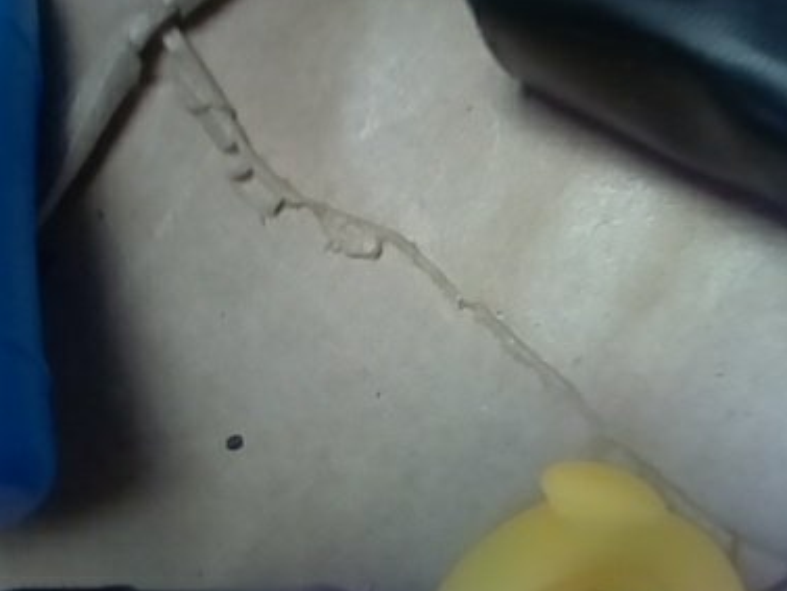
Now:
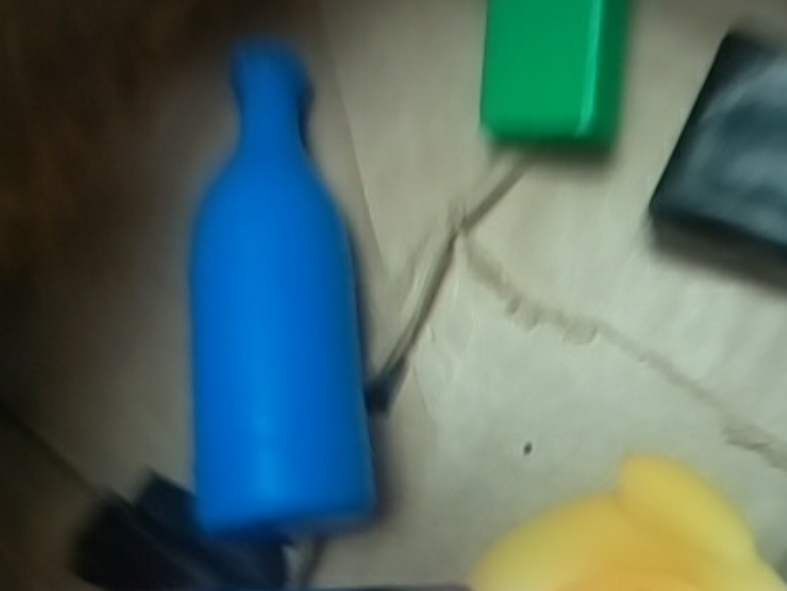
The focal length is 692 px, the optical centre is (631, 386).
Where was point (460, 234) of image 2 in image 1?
[175, 27]
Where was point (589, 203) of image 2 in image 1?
[414, 1]
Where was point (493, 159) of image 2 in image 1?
out of view
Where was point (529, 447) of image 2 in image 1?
[236, 441]
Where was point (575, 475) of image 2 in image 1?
[309, 502]
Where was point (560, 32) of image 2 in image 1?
out of view
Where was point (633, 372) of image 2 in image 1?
[442, 329]
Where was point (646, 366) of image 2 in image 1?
[467, 320]
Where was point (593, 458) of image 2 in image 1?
[347, 478]
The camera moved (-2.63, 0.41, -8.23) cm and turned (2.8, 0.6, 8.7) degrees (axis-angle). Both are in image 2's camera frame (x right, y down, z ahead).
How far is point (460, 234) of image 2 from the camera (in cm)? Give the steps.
Same point in image 1: (175, 27)
Lens distortion: too large to triangulate
Depth by eye ≈ 17.3 cm
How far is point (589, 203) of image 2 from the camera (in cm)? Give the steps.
Same point in image 1: (414, 1)
Lens distortion: too large to triangulate
Depth by eye ≈ 17.3 cm
